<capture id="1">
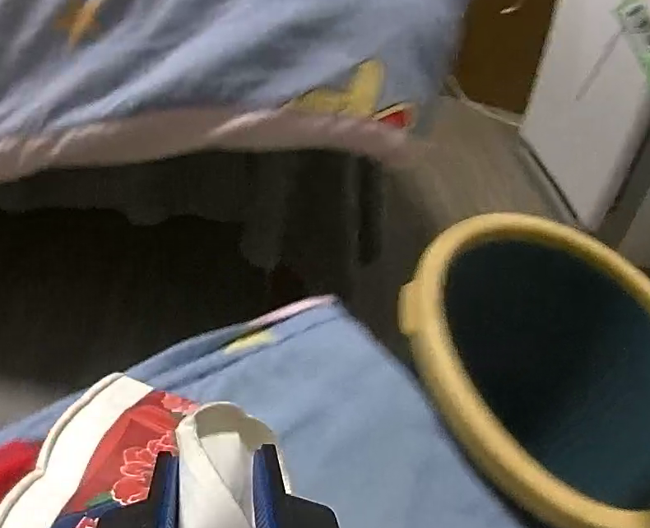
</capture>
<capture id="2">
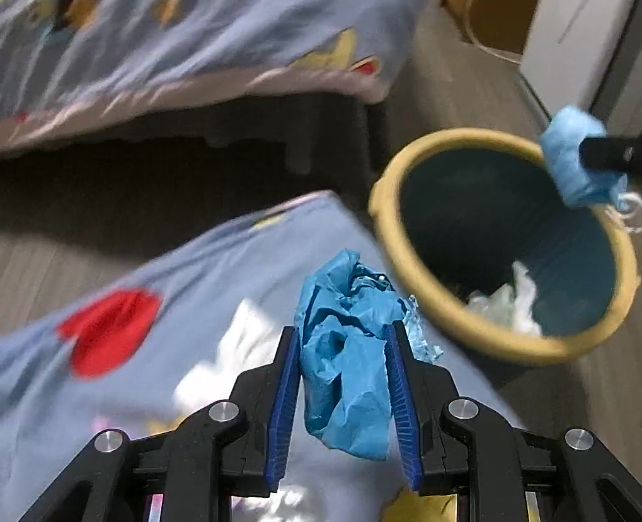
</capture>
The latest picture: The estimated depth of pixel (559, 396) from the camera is 467 millimeters.
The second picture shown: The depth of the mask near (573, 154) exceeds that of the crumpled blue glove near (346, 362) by 58 millimeters.
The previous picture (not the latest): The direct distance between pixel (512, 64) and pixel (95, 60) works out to 1232 millimeters.
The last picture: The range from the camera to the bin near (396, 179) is 329 millimeters.
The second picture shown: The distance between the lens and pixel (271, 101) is 473 millimeters.
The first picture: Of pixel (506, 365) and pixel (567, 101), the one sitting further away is pixel (567, 101).
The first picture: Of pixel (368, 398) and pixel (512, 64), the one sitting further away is pixel (512, 64).
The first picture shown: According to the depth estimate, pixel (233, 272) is 659 millimeters from the camera.
